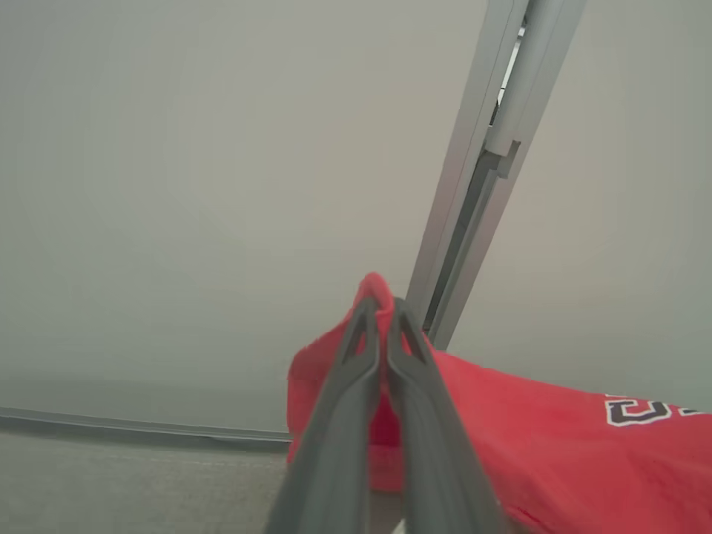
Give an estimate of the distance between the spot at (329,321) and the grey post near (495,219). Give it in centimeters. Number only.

20.4

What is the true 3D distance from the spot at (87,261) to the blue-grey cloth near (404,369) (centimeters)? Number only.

Not found.

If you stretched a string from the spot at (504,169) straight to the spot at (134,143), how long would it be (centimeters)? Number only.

32.4

